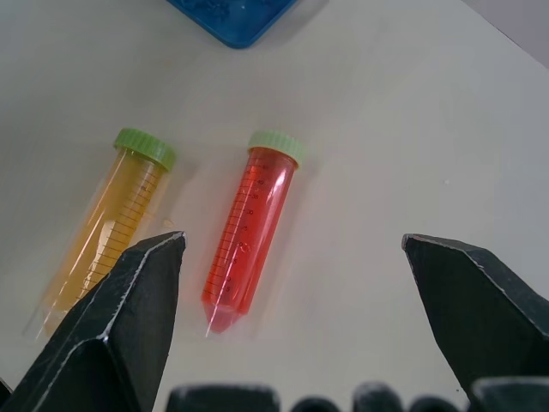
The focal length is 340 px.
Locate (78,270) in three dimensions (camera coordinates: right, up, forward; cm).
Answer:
(-10.4, -3.5, 18.2)

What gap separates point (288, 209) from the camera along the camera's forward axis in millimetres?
218

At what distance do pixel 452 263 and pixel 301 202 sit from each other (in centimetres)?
14.5

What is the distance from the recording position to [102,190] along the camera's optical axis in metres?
0.199

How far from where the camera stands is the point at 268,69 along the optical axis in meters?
0.244

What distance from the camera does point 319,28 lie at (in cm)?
25.7

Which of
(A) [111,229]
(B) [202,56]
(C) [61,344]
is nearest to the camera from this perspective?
(C) [61,344]

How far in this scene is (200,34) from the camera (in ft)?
0.806

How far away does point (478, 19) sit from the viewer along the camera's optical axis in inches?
10.83

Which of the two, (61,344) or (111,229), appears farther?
(111,229)

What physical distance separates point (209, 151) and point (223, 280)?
86 millimetres

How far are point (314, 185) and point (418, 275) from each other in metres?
0.133

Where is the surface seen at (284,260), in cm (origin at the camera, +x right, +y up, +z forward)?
(0.9, -3.4, 21.1)

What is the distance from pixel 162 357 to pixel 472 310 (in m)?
0.069

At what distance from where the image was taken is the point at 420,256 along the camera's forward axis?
0.093m

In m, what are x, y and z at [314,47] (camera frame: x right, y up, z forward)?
(0.033, 0.119, 0.252)

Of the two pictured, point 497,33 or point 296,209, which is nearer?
point 296,209

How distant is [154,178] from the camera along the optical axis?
0.653ft

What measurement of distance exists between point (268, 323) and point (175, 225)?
83 millimetres

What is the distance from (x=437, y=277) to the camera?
85mm

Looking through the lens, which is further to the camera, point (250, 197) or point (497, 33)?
point (497, 33)

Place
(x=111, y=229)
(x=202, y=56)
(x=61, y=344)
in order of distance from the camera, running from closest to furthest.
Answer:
(x=61, y=344), (x=111, y=229), (x=202, y=56)

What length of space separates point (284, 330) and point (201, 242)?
0.240ft
